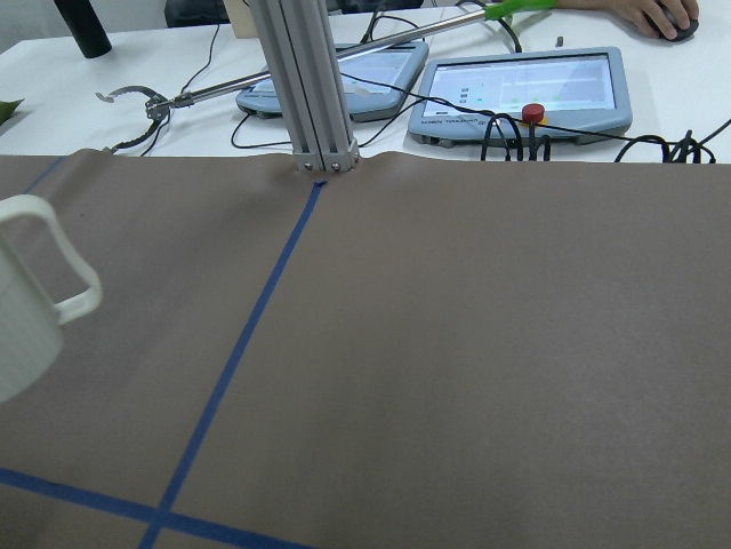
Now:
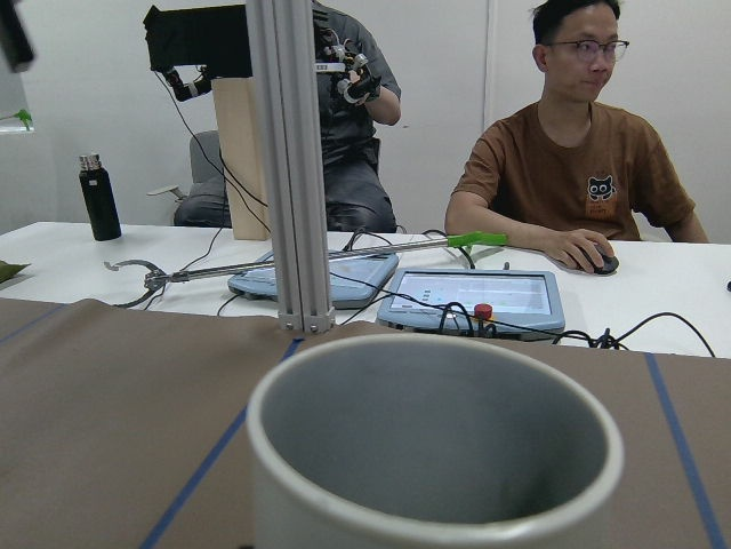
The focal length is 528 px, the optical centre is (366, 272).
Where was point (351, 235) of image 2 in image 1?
[369, 18]
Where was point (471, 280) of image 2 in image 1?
[516, 69]
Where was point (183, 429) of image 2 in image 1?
[208, 306]
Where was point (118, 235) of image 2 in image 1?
[108, 48]
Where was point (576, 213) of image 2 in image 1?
out of view
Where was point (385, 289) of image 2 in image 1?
[414, 93]
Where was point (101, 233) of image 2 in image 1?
[88, 49]
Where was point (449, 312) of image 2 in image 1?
[492, 118]
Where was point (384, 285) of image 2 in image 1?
[413, 86]
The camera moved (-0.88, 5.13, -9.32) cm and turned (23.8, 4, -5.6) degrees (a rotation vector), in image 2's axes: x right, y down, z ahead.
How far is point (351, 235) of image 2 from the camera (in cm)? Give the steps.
Same point in image 1: (369, 18)
Lens distortion: small
With the camera's turn undone = (369, 18) rotated by (-23.8, -4, 5.6) degrees = (345, 254)
Disparity in y = 254 - 235 = 19 px
Pixels from centre = 254 - 272 = -18 px
Depth = (focal length * move down - pixels from centre * move ahead) / disparity = (528 * 5.13 - (-18) * (-9.32)) / 19 = (2708.64 - 167.76) / 19 = 2540.88 / 19 = 133.7 cm
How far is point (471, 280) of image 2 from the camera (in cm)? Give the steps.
Same point in image 1: (516, 69)
Lens distortion: small
With the camera's turn undone = (516, 69) rotated by (-23.8, -4, 5.6) degrees = (476, 311)
Disparity in y = 311 - 280 = 31 px
Pixels from centre = 311 - 272 = 39 px
Depth = (focal length * move down - pixels from centre * move ahead) / disparity = (528 * 5.13 - 39 * (-9.32)) / 31 = (2708.64 - (-363.48)) / 31 = 3072.12 / 31 = 99.1 cm
